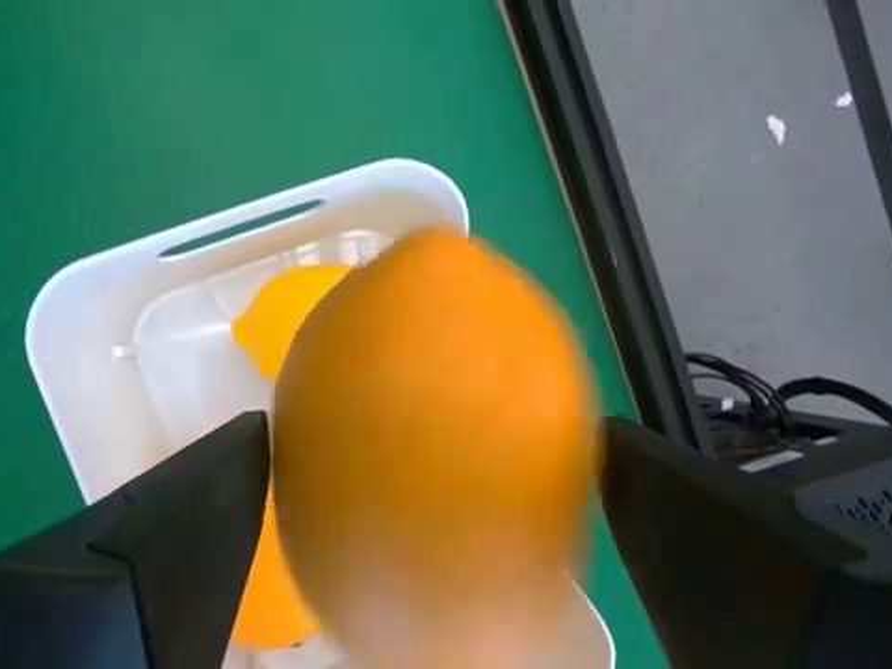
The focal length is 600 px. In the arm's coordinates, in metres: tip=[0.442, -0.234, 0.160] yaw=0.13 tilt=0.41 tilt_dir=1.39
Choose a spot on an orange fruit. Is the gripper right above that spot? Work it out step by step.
Orange fruit: pixel (433, 419)
Where the gripper would land: (440, 439)
Error right in the picture ≈ -0.004 m
Error up in the picture ≈ 0.006 m
Picture right, in the arm's axes = (cos(yaw), sin(yaw)) = (cos(0.13), sin(0.13)) = (0.992, 0.130)
Picture up, in the arm's axes = (-sin(yaw), cos(yaw)) = (-0.130, 0.992)
Move = error right × picture right + error up × picture up = -0.004 × (0.992, 0.130) + 0.006 × (-0.130, 0.992) = (-0.005, 0.005) m
New position = tip + move = (0.442, -0.234) + (-0.005, 0.005) = (0.437, -0.229) m
Length of the move = √((-0.005)² + 0.005²) = 0.007 m
Lined up (within 0.02 m)? 0.007 < 0.02, so yes
